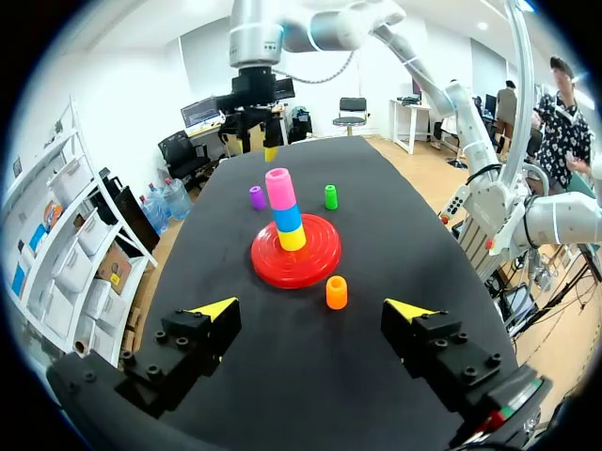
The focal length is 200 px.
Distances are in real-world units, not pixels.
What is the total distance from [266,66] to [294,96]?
294.9cm

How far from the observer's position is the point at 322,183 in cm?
56.6

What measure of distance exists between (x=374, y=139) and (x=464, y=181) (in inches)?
68.70

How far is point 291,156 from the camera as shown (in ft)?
2.50

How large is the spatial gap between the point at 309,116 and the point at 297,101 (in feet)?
1.18

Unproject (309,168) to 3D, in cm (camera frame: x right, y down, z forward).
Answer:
(-0.1, -20.7, 65.1)

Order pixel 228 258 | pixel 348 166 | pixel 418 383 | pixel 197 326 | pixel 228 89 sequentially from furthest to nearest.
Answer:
pixel 228 89 → pixel 348 166 → pixel 228 258 → pixel 418 383 → pixel 197 326

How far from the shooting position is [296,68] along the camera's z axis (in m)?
2.41

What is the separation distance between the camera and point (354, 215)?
444 mm

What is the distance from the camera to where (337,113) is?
9.592 ft

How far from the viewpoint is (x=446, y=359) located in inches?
1.75

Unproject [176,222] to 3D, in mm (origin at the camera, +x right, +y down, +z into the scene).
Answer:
(-1475, -82, 1826)

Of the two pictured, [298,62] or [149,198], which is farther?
[298,62]

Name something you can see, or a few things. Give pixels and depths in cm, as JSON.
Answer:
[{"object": "pink cylinder", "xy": [278, 186], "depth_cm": 27.5}, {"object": "orange cylinder", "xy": [336, 293], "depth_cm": 25.8}, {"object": "green cylinder", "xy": [330, 197], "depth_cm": 44.9}, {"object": "purple cylinder", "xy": [258, 197], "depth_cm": 49.2}]

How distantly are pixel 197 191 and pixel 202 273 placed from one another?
93.34 inches

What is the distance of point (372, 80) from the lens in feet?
8.12

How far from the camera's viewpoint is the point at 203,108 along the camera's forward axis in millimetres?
2489

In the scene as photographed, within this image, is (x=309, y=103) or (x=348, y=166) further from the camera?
(x=309, y=103)
